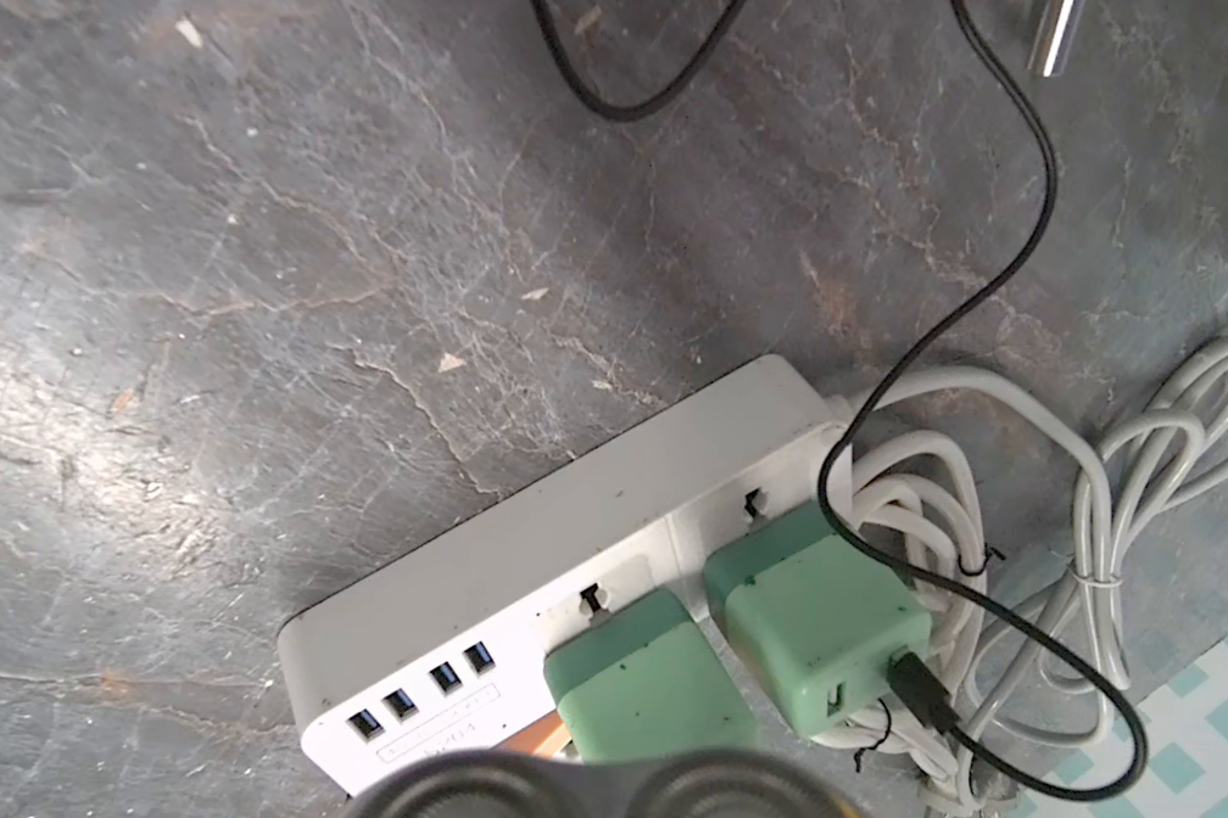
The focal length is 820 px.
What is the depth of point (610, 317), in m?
0.199
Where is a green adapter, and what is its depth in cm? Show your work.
Pixel: (820, 616)
Edges: (744, 662), (880, 563)
Span in the image = √((880 − 744)² + (662 − 563)²) = 168 px
Real span ≈ 4.2 cm
Depth = focal length × real span / span in the image = 820 × 4.2 / 168 = 20.5 cm
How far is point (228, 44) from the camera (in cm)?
13.3
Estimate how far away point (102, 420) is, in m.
0.159
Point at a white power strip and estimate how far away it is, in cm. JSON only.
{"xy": [413, 656], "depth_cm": 19.6}
